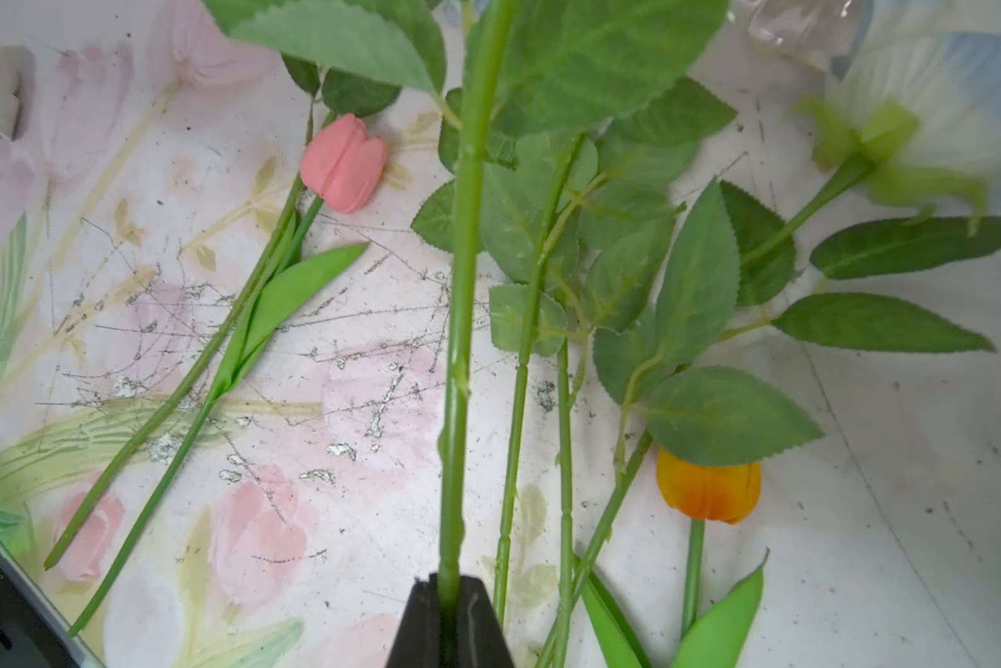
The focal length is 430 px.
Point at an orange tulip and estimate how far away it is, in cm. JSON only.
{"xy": [708, 493], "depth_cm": 15.5}
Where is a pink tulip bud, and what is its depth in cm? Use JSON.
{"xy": [345, 158], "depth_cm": 20.8}
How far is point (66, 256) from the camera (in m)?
0.300
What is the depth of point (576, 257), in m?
0.186
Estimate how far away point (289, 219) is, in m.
0.242
